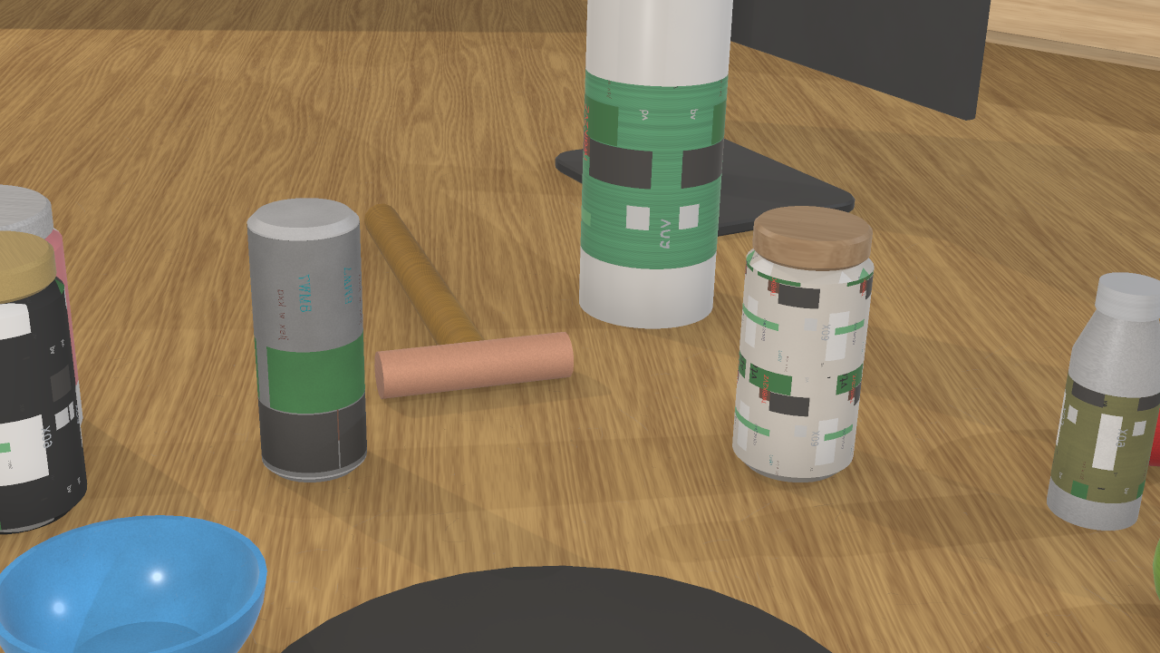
From the lens, the bottle at <1109, 407> is about 69cm away.
Relative to the camera, the hammer at <451, 330> sits at a depth of 86cm.
Along the depth axis, the surface at <376, 287> lies beyond the can at <308, 337> by 28cm.
Seen from the camera, the jar at <802, 342> lies at a depth of 72cm.
Taking depth into account, the jar at <802, 342> and the bottle at <1109, 407> are 15cm apart.
